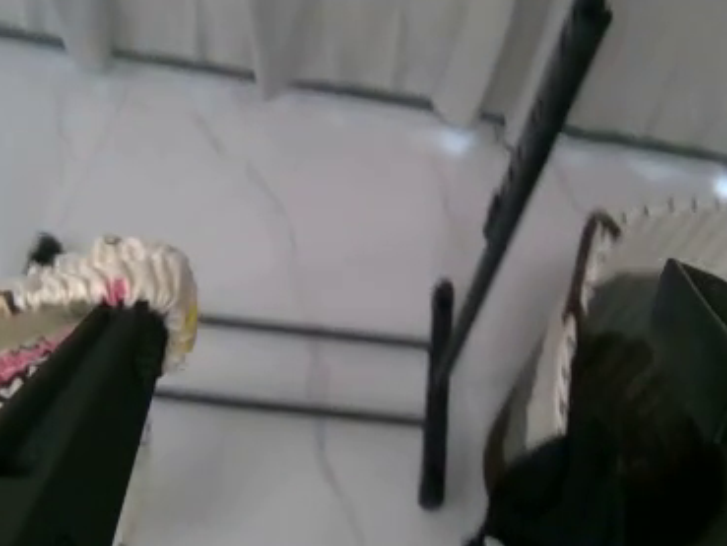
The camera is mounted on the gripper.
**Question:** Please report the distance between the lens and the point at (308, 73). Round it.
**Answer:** Looks like 1.4 m.

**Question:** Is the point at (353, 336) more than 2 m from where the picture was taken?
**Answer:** No

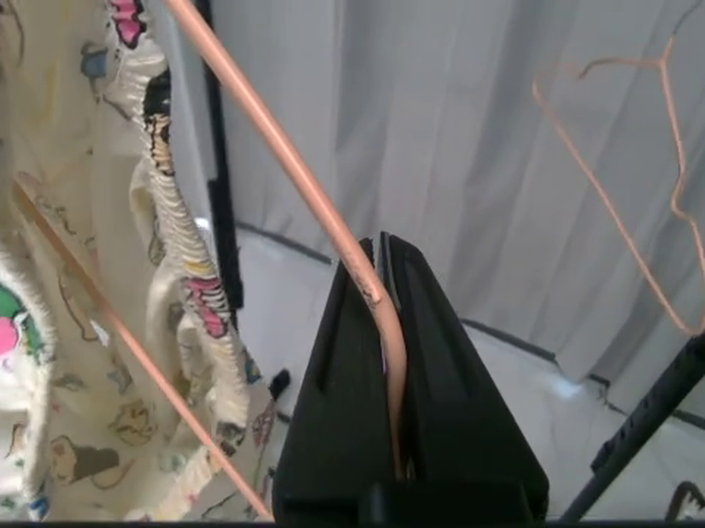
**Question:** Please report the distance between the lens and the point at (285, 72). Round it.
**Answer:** Looks like 1.4 m.

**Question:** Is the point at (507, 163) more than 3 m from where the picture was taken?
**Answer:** No

